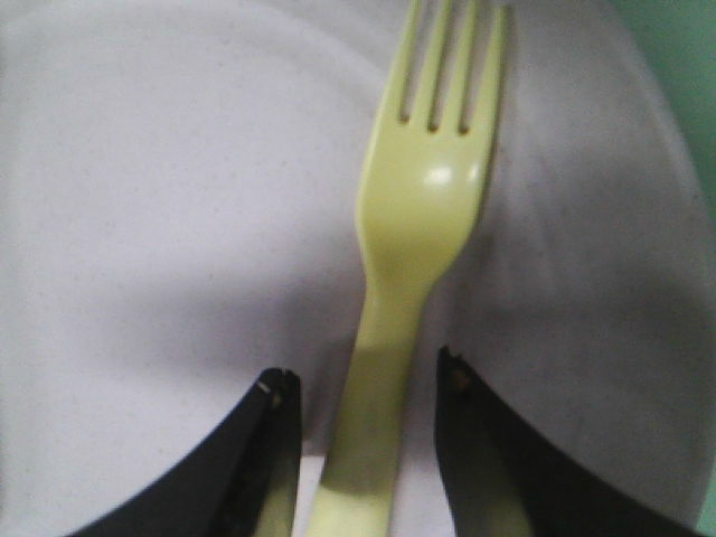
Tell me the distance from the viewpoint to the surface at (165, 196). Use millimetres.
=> 123 mm
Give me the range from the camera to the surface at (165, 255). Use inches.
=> 5.0 in
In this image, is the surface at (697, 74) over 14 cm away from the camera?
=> no
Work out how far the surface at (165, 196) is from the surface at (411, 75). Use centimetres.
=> 5.9 cm
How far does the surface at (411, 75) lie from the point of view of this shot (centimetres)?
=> 10.7 cm
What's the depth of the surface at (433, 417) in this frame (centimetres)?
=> 12.5 cm
